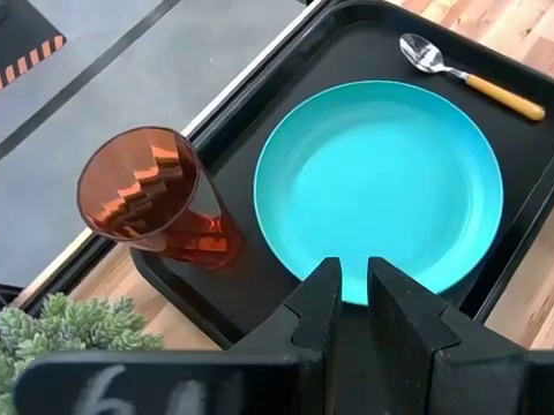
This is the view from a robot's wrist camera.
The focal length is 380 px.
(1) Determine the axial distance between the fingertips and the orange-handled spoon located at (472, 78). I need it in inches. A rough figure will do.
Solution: The orange-handled spoon located at (472, 78): 15 in.
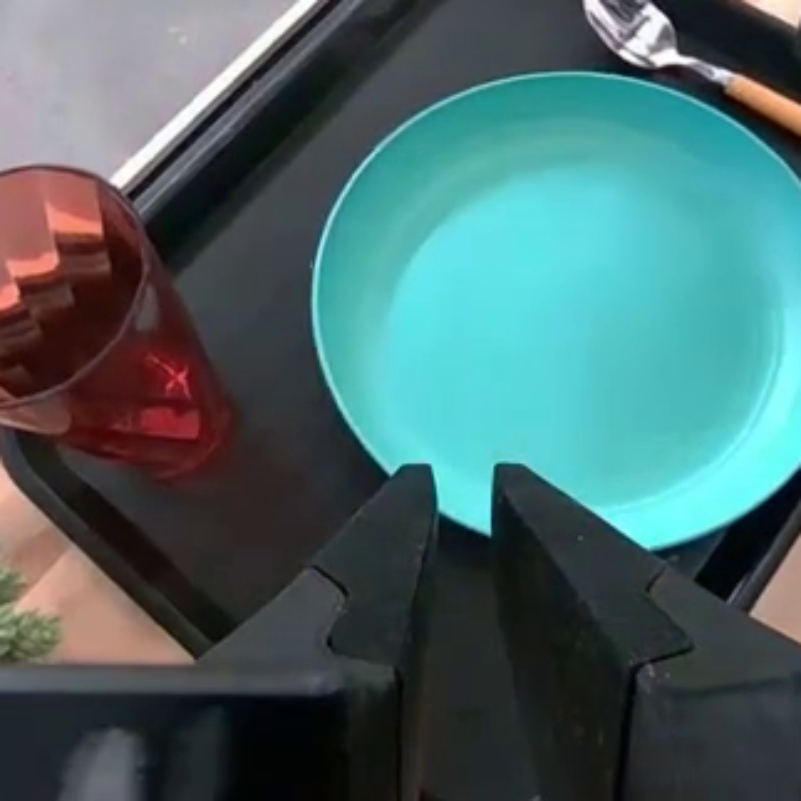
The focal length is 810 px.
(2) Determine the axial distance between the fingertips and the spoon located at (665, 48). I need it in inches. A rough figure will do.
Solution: The spoon located at (665, 48): 16 in.
